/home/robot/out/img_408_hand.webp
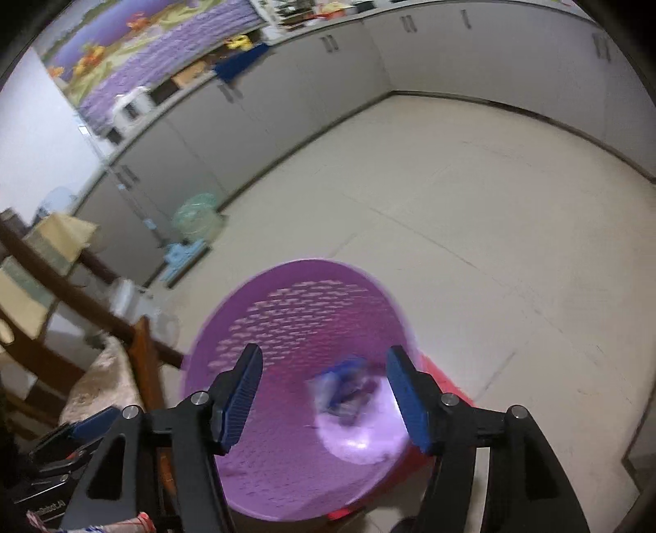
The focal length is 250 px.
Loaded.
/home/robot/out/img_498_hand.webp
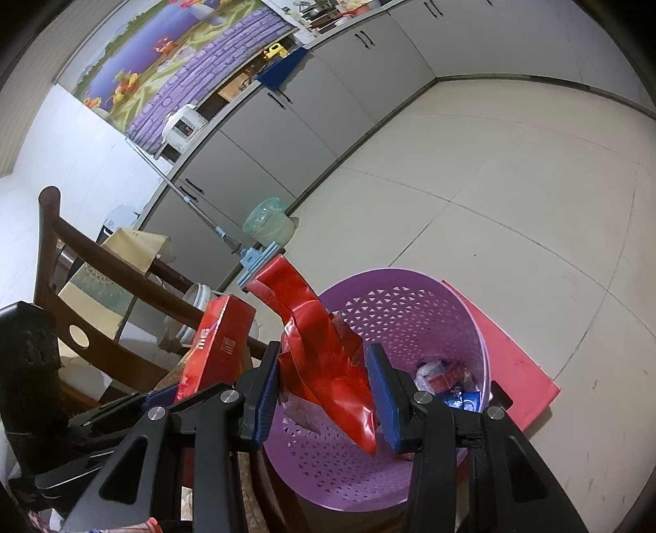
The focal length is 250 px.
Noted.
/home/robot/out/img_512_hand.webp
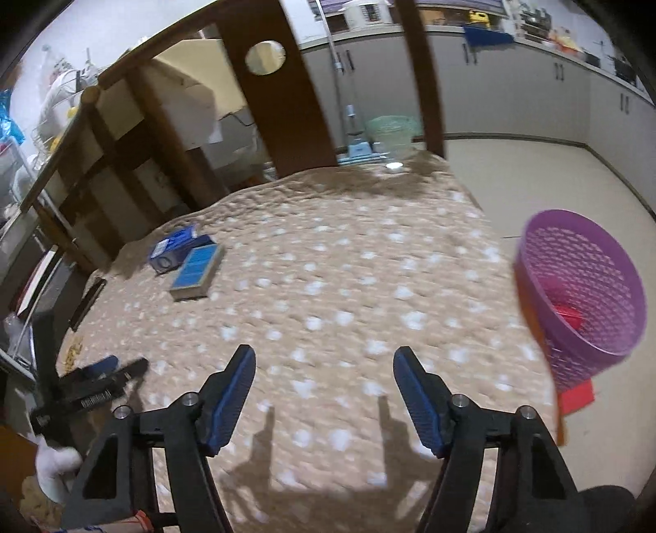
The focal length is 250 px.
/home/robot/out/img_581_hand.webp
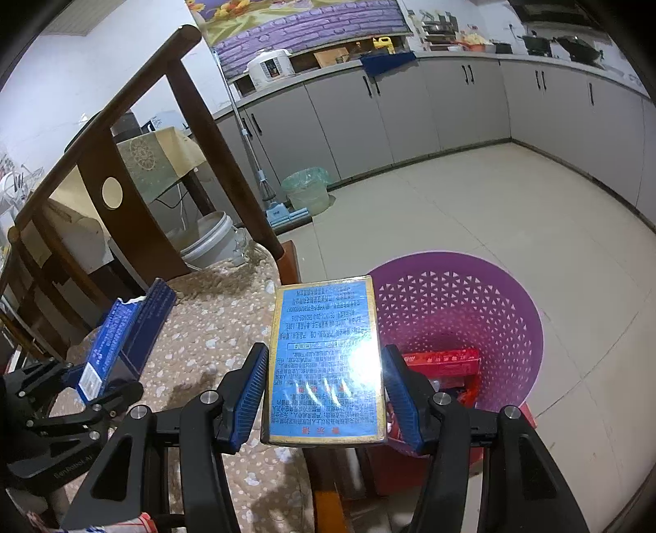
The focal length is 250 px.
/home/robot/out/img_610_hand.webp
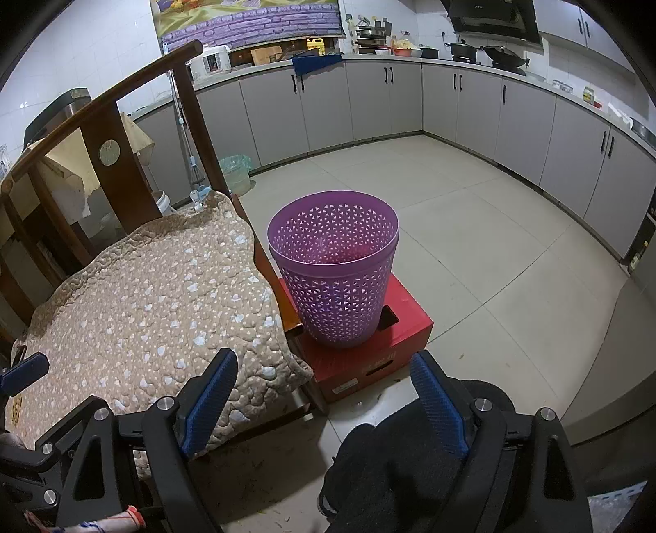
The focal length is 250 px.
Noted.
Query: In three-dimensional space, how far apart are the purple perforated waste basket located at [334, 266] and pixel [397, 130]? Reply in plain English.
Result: Straight-line distance, the purple perforated waste basket located at [334, 266] to pixel [397, 130]: 208.6 cm.
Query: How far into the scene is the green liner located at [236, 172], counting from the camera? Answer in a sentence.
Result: The z-distance from the camera to the green liner located at [236, 172] is 133.3 cm.
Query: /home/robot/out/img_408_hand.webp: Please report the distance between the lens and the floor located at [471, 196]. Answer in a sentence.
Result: The camera sees the floor located at [471, 196] at a depth of 70.8 cm.
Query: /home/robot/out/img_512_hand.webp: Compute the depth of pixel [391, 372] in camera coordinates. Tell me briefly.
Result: Along the camera's viewing axis, pixel [391, 372] is 16.3 cm out.
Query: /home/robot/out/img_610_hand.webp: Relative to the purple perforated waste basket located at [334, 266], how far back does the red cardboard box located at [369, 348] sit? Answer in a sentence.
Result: The depth gap between the purple perforated waste basket located at [334, 266] and the farther red cardboard box located at [369, 348] is 20.0 cm.
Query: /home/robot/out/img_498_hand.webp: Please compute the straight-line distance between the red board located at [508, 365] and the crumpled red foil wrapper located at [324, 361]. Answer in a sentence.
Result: The segment joining the red board located at [508, 365] and the crumpled red foil wrapper located at [324, 361] has a length of 34.7 cm.
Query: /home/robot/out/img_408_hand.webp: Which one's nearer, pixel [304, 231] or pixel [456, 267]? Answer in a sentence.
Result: Between pixel [304, 231] and pixel [456, 267], the one more in the foreground is pixel [456, 267].
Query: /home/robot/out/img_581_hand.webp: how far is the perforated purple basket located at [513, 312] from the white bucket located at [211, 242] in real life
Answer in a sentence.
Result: The 3D distance between the white bucket located at [211, 242] and the perforated purple basket located at [513, 312] comes to 91.2 cm.
